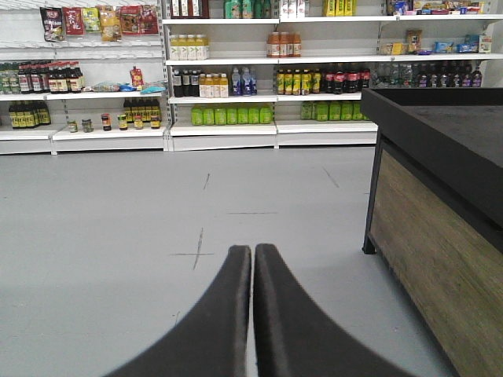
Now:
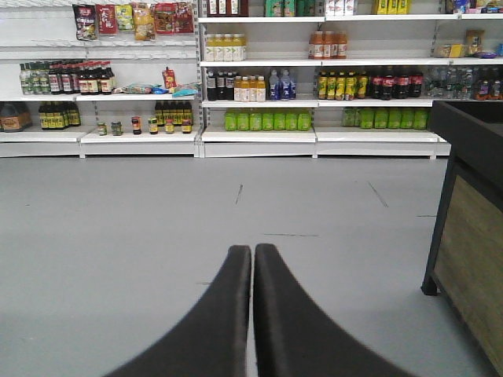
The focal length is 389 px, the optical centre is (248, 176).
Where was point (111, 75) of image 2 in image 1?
[80, 74]
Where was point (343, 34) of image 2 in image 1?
[297, 34]
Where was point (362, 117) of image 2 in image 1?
[318, 110]
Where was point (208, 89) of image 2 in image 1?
[174, 87]
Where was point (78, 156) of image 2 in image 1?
[50, 153]
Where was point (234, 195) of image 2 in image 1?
[202, 183]
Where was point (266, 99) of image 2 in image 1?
[229, 95]
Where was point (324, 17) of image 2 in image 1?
[278, 19]
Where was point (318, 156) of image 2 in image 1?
[279, 147]
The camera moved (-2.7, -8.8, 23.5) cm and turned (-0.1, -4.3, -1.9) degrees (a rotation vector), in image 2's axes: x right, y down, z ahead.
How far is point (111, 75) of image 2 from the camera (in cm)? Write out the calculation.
In image 1: (80, 74)
Lens distortion: small
With the camera's turn undone = (80, 74) rotated by (0.1, 4.3, 1.9) degrees = (117, 71)
Parallax in x = 117 − 111 = 6 px, too small to triangulate
Estimated depth ≈ 311.8 cm
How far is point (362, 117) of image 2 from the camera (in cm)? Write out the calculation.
In image 1: (318, 110)
Lens distortion: small
With the camera's turn undone = (318, 110) rotated by (0.1, 4.3, 1.9) degrees = (351, 111)
Parallax in x = 351 − 362 = -11 px
Pixels from centre = 351 − 248 = 103 px
Depth = (focal length × move right − pixels from centre × move ahead) / parallax = (389 × (-2.7) − 103 × 23.5) / (-11) = (-1050.3 − 2420.5) / (-11) = -3470.8 / (-11) = 315.5 cm
